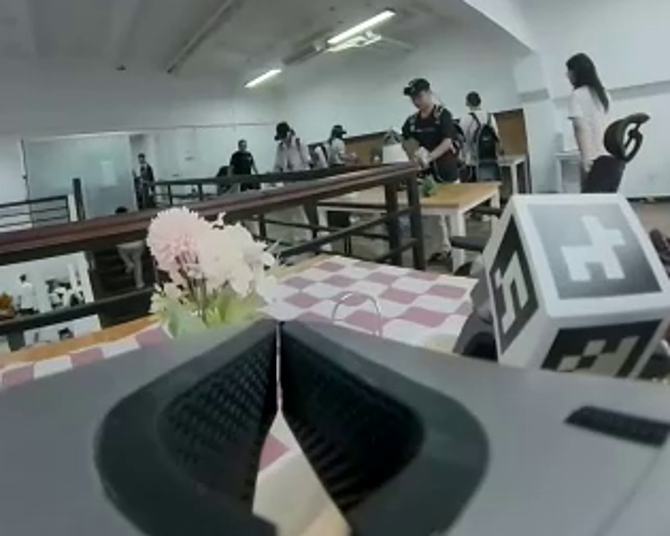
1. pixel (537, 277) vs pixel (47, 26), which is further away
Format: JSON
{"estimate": "pixel (47, 26)"}
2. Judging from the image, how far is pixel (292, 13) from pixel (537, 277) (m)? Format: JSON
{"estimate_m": 4.70}
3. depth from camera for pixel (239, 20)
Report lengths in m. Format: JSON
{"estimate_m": 3.27}
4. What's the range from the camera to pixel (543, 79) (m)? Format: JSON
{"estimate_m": 3.52}
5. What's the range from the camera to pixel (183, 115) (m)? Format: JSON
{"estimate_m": 4.56}
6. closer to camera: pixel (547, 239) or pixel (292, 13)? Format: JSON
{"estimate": "pixel (547, 239)"}
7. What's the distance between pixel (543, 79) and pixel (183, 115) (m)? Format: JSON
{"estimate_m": 5.48}
